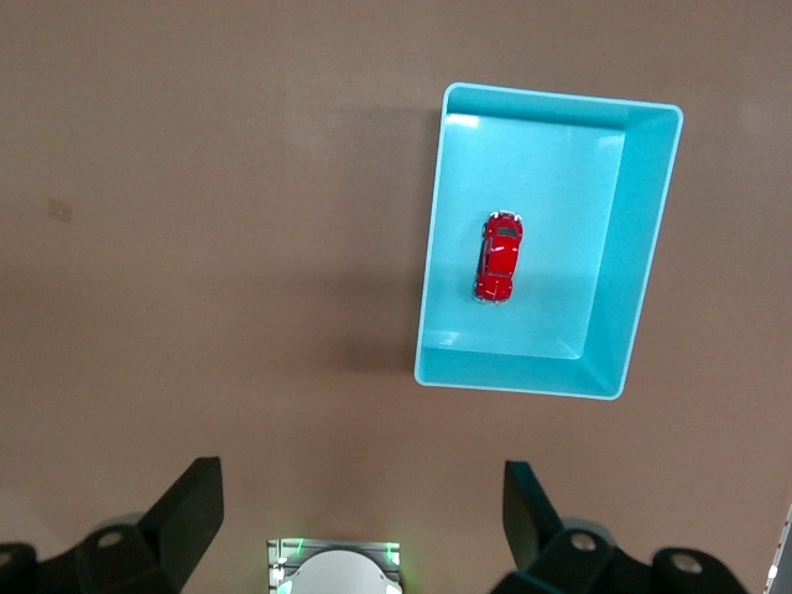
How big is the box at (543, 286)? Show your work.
True size ≈ 32.1 cm
Edge pixels: (532, 393), (564, 94)
Apparent size = √((564 − 532)² + (393 − 94)²) = 301 px
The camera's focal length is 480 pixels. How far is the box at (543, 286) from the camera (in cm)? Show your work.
Depth = focal length × true size / apparent size = 480 × 32.1 / 301 = 51.2 cm
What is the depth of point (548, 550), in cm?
10.4
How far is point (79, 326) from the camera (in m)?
0.626
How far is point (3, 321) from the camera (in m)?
0.624
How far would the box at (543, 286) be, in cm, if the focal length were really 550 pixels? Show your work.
Depth = focal length × true size / apparent size = 550 × 32.1 / 301 = 58.7 cm
